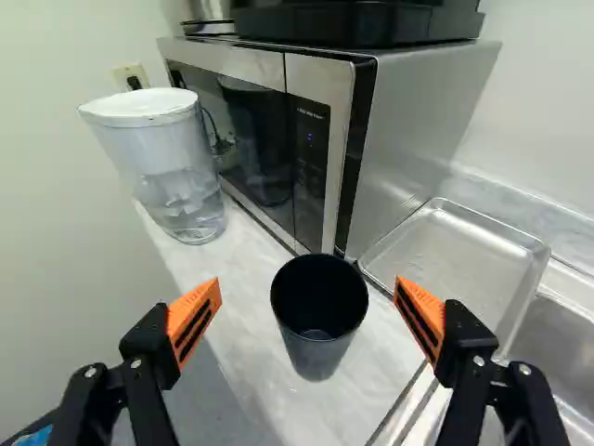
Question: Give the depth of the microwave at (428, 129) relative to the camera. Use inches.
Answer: Somewhere near 12.3 inches.

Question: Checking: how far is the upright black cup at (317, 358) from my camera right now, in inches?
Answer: Close to 8.3 inches.

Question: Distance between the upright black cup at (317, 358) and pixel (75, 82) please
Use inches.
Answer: Around 32.8 inches, point to point.

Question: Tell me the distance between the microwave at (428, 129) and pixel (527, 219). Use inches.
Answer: About 13.4 inches apart.

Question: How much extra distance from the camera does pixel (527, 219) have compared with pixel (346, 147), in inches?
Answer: My estimate is 9.4 inches.

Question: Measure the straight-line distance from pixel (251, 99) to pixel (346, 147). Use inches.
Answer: About 6.3 inches.

